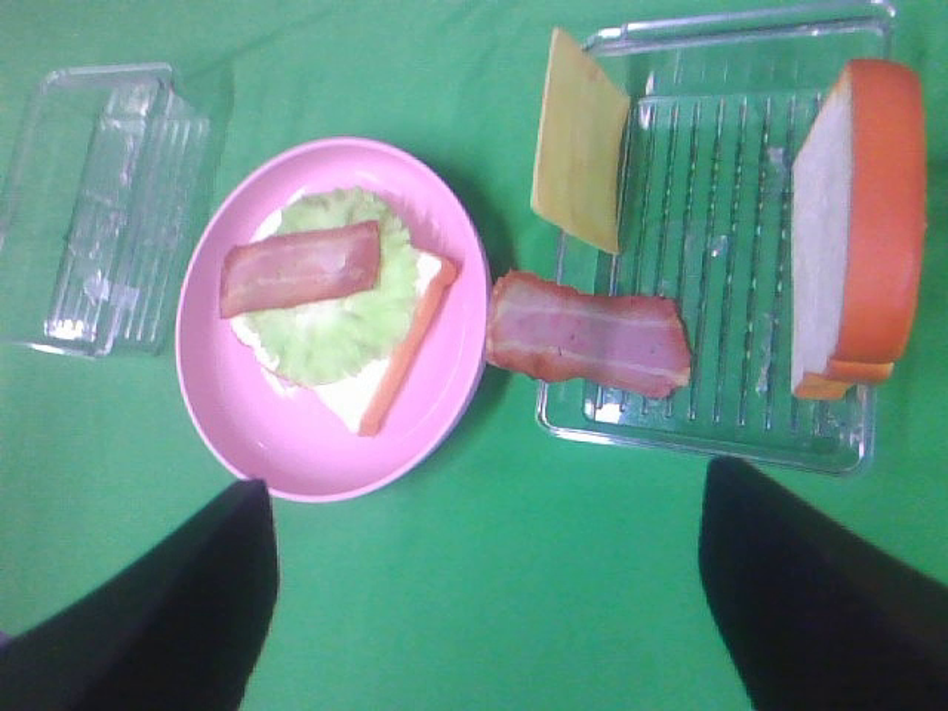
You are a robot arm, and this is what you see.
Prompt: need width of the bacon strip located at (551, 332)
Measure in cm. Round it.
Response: About 4 cm.

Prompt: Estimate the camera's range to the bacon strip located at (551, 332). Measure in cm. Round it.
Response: About 33 cm.

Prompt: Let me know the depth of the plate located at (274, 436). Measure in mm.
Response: About 436 mm.

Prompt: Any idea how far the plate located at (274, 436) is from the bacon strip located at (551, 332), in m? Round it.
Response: About 0.20 m.

